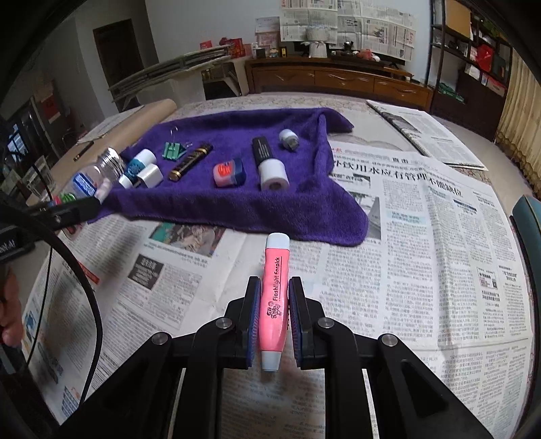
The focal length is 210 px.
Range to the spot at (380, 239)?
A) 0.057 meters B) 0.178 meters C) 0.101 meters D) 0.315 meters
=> B) 0.178 meters
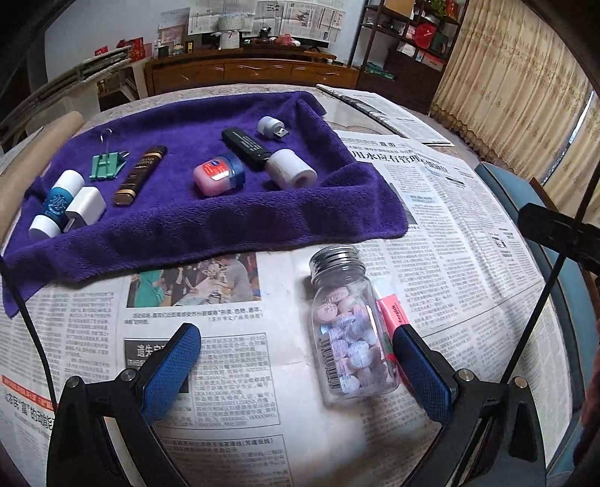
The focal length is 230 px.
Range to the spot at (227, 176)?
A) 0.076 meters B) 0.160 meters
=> B) 0.160 meters
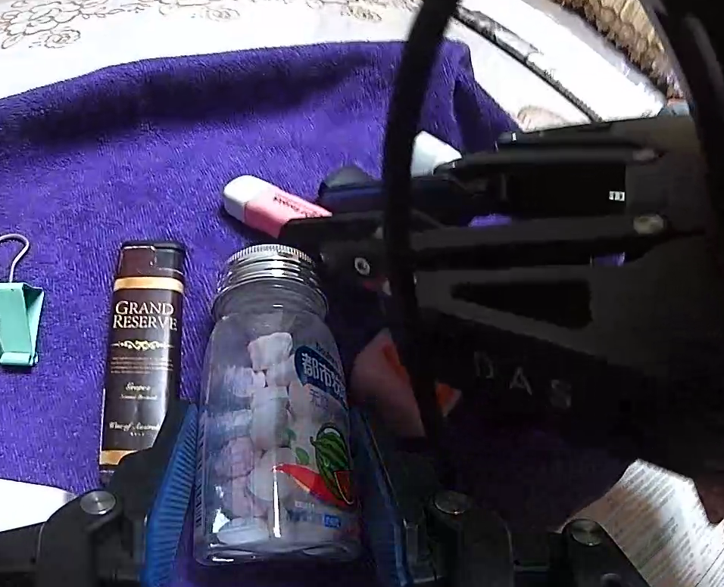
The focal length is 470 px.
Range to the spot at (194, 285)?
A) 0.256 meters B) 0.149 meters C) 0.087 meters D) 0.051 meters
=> B) 0.149 meters
